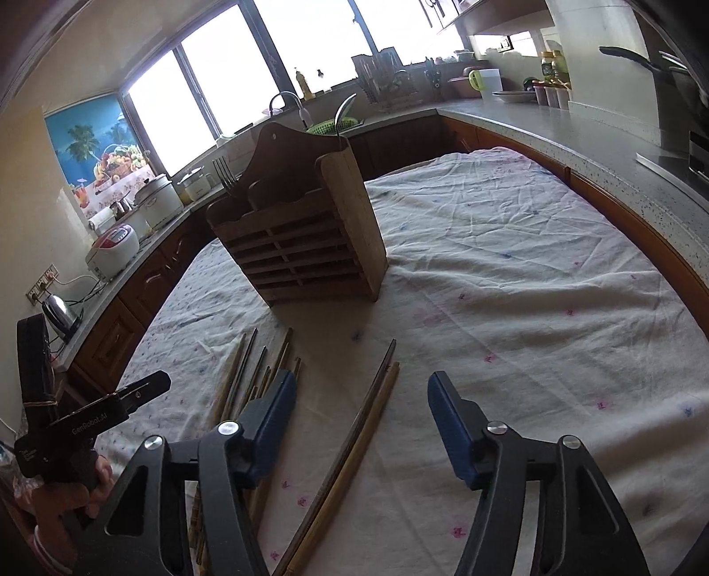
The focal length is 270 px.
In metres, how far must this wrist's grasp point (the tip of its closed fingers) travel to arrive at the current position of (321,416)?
0.078

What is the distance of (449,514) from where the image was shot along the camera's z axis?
109 mm

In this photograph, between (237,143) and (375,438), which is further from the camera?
(237,143)

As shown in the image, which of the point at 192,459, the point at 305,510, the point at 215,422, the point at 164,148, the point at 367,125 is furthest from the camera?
the point at 164,148

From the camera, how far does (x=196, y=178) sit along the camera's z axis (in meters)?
1.374

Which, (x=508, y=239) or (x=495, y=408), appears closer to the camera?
(x=495, y=408)

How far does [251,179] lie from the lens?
0.255 meters

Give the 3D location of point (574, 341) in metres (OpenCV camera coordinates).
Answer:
(0.153, 0.027, 0.149)

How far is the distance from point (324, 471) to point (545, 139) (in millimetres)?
528

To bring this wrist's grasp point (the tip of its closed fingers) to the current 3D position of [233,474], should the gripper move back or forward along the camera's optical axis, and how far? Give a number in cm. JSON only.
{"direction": "back", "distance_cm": 7.1}

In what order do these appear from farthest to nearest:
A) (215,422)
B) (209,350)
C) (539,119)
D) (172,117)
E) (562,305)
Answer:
(172,117)
(539,119)
(209,350)
(215,422)
(562,305)

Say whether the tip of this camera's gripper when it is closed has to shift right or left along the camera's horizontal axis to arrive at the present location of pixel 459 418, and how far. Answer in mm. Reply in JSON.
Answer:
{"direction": "right", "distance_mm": 31}

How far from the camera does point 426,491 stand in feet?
0.408

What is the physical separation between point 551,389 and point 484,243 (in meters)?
0.171

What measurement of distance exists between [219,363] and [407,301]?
0.210 metres

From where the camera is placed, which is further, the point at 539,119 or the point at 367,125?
the point at 367,125

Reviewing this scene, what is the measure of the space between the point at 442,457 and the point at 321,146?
25.8 cm

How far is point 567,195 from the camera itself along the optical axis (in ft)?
0.883

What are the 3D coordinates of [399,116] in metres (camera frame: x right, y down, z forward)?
(0.172, -0.819, 0.982)

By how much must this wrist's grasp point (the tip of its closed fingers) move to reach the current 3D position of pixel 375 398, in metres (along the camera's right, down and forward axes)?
(0.009, 0.029, 0.053)

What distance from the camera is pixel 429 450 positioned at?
14.3cm

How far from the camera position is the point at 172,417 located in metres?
0.230

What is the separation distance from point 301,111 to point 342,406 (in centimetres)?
168.3

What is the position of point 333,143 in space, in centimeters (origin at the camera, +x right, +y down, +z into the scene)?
(-2.3, -14.2, 21.1)

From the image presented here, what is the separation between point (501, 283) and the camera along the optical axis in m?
0.212

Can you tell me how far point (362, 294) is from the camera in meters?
0.267

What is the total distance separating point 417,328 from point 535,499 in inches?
6.11
